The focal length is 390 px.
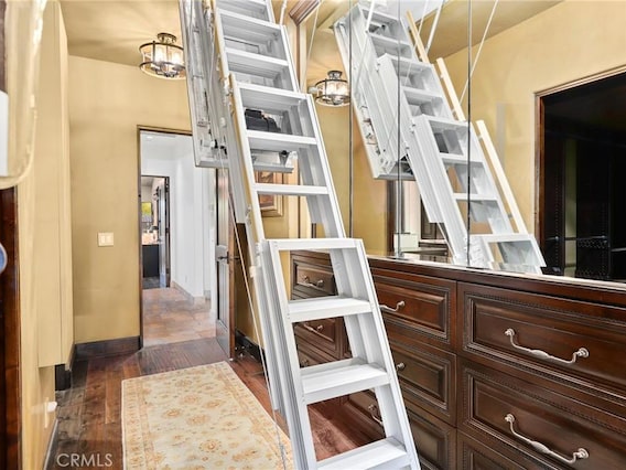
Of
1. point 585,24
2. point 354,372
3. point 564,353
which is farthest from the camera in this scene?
point 585,24

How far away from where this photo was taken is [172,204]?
26.2 ft

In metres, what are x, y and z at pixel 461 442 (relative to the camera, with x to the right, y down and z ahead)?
(0.59, 0.82, 1.52)

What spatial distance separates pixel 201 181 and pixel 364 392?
191 inches

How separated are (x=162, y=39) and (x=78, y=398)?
111 inches

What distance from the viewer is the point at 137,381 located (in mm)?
3225

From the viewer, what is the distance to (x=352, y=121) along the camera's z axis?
290 centimetres

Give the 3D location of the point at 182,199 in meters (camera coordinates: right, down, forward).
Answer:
(-2.40, -0.66, 7.26)

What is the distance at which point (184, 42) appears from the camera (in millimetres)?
2547

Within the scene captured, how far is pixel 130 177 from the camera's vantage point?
13.1ft

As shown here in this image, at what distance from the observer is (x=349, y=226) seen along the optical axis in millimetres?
2883

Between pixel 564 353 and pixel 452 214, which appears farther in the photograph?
pixel 452 214

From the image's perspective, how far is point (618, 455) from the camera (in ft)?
3.39

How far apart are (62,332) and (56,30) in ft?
6.09

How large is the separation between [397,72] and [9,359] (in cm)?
246

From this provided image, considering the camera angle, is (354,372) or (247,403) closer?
(354,372)

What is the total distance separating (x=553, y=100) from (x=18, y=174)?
209cm

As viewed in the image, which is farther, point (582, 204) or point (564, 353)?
point (582, 204)

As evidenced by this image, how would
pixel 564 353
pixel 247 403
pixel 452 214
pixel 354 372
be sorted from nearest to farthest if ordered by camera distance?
pixel 564 353 → pixel 354 372 → pixel 452 214 → pixel 247 403

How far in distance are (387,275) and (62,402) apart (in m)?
2.58

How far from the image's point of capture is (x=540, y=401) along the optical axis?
4.03 feet

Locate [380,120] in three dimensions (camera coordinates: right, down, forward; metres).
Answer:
(0.47, -0.79, 2.66)

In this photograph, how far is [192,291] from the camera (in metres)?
6.56
